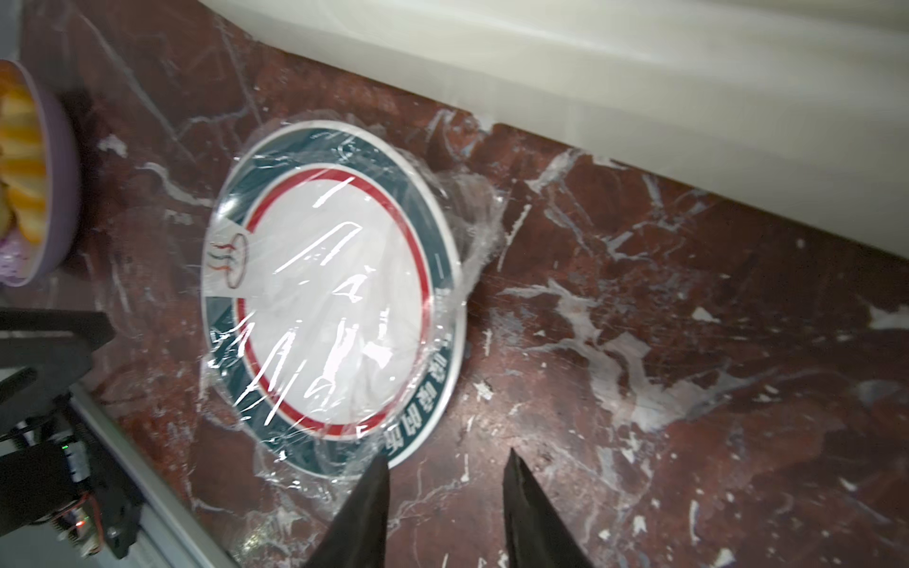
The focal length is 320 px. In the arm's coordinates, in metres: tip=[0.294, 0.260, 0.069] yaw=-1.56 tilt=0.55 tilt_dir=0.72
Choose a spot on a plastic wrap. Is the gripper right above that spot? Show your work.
Plastic wrap: at (352, 243)
Going straight down, the gripper lands at: (497, 389)
Error right in the picture ≈ -0.083 m
Error up in the picture ≈ 0.068 m
Picture right, in the arm's axes = (cos(yaw), sin(yaw)) = (cos(-1.56), sin(-1.56)) = (0.011, -1.000)
Picture up, in the arm's axes = (-sin(yaw), cos(yaw)) = (1.000, 0.011)
Move = error right × picture right + error up × picture up = -0.083 × (0.011, -1.000) + 0.068 × (1.000, 0.011) = (0.067, 0.084) m
New position = tip + move = (0.294, 0.260) + (0.067, 0.084) = (0.361, 0.344) m
Distance to move = √(0.067² + 0.084²) = 0.107 m
Lined up (within 0.02 m)? 0.107 ≥ 0.02, so no
